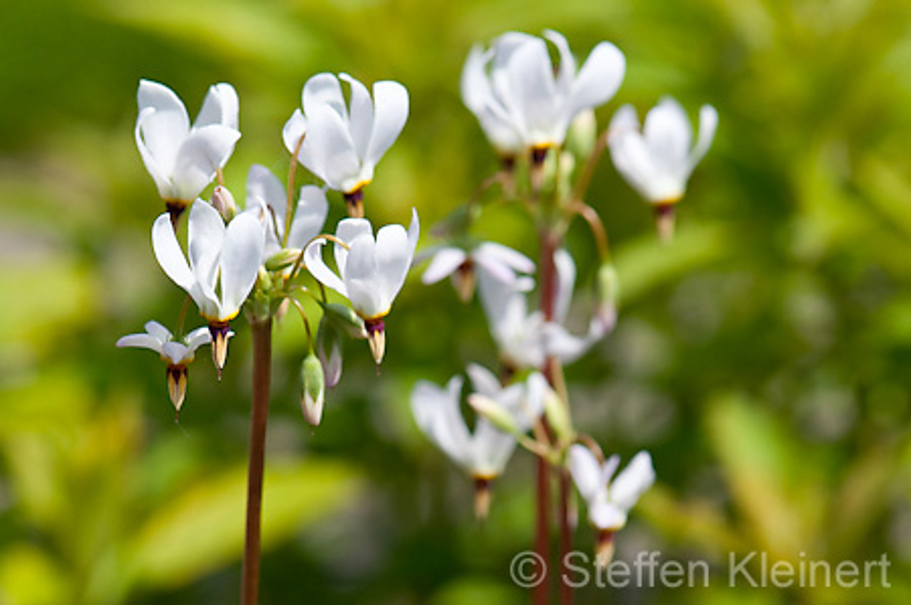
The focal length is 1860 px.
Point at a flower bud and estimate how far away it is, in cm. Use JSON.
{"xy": [312, 389], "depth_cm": 29.7}
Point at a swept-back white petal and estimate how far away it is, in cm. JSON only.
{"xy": [239, 262], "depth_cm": 28.2}
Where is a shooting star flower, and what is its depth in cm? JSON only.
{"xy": [185, 142], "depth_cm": 29.2}
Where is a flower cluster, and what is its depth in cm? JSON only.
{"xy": [509, 278], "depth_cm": 33.8}
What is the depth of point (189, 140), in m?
0.291
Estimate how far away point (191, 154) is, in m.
0.293
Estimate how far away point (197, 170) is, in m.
0.294
